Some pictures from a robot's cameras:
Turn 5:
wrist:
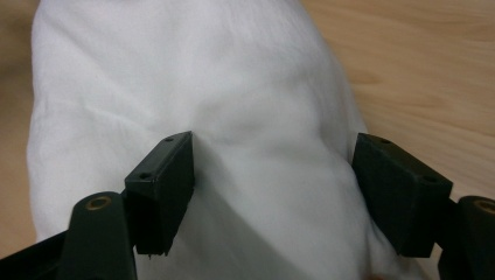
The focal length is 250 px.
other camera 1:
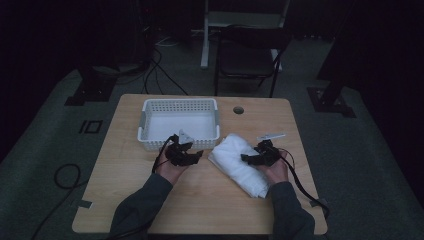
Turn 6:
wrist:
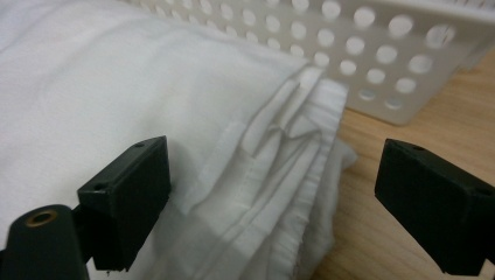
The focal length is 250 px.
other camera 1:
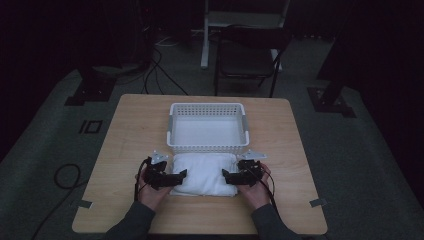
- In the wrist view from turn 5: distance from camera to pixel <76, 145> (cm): 12.3
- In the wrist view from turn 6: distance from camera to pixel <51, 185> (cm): 10.2
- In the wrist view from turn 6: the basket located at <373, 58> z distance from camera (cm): 12.5
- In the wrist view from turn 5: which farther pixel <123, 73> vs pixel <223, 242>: pixel <123, 73>
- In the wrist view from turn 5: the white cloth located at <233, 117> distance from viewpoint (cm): 10.1
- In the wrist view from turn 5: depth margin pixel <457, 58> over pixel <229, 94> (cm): 4.7
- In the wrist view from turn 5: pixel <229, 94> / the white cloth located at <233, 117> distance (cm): 1.1
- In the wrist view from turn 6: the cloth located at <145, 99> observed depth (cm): 12.3
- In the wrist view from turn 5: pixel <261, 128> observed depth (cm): 9.7
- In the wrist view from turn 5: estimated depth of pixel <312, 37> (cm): 13.2
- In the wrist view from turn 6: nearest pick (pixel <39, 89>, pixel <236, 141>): pixel <236, 141>
